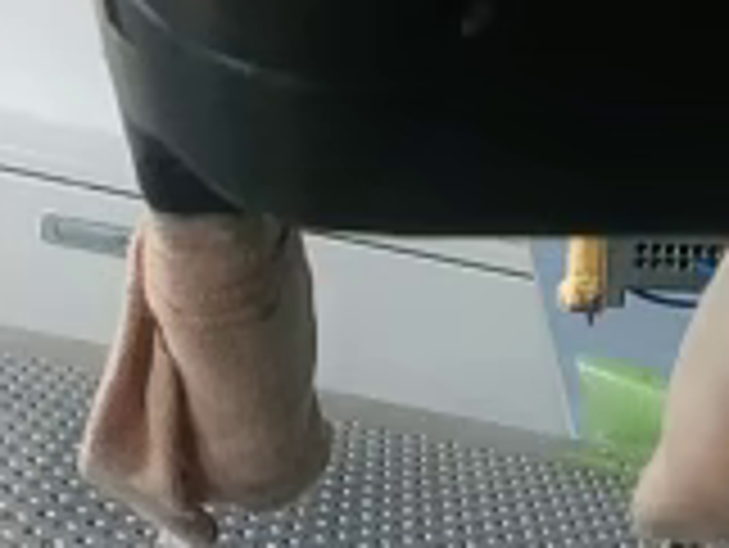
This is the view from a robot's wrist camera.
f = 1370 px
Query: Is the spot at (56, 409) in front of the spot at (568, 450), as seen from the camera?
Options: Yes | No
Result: Yes
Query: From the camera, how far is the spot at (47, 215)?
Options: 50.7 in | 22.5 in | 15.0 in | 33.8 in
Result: 50.7 in
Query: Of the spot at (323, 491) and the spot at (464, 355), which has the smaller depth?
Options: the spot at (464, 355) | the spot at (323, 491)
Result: the spot at (323, 491)
